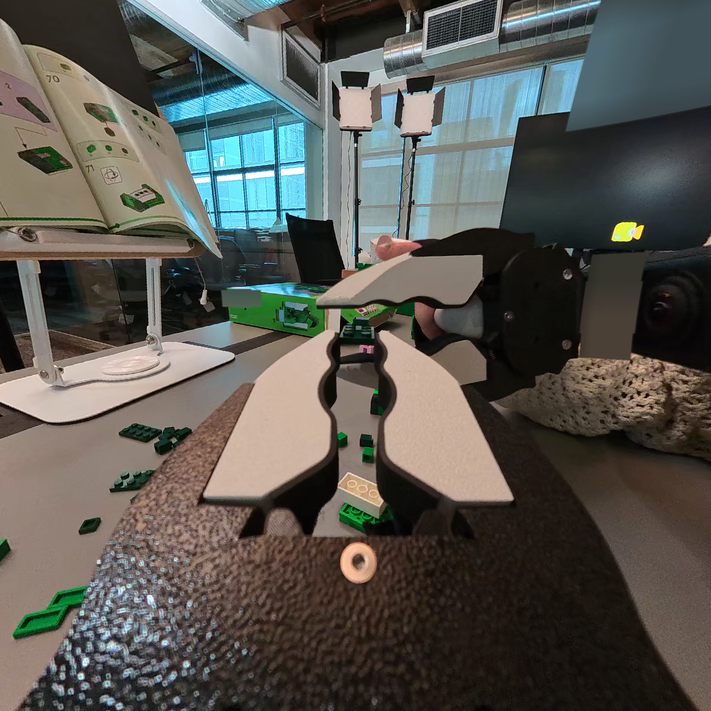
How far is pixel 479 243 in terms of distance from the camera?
0.527 ft

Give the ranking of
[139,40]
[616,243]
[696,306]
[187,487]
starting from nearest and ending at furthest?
[187,487]
[696,306]
[616,243]
[139,40]

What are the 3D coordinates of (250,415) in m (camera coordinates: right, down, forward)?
(-0.029, 0.017, 0.083)

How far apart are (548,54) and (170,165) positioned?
457.2 cm

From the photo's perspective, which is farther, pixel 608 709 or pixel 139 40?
pixel 139 40

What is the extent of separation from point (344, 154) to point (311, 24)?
51.96 inches

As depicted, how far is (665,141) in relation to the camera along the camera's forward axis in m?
2.091

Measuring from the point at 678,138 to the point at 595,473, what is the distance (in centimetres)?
316.1

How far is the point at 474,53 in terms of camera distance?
2.869m

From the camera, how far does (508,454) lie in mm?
73

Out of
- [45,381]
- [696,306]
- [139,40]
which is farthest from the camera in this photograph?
[139,40]

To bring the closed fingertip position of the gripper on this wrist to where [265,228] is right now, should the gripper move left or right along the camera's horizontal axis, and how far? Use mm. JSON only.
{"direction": "left", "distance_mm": 1348}

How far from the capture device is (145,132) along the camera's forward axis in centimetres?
39.7

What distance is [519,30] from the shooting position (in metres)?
2.691

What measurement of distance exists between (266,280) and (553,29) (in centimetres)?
369.9

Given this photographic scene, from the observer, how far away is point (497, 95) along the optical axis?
351.7cm

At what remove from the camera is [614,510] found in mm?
205

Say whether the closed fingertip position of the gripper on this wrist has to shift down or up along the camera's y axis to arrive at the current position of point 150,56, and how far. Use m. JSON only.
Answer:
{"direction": "up", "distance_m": 3.620}

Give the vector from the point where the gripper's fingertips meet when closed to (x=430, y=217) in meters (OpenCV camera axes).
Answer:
(1.059, -1.930, 4.049)

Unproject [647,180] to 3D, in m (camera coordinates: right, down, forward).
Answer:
(2.130, -1.279, 2.176)

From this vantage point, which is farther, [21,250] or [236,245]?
[236,245]

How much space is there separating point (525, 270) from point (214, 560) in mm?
182

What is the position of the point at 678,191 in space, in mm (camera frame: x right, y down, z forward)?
(2300, -1165, 2121)

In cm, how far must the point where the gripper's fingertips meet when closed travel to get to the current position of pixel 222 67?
503.0

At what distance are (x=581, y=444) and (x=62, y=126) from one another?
1.957ft

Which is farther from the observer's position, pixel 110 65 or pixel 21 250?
pixel 110 65

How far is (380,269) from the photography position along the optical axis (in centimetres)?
15.5
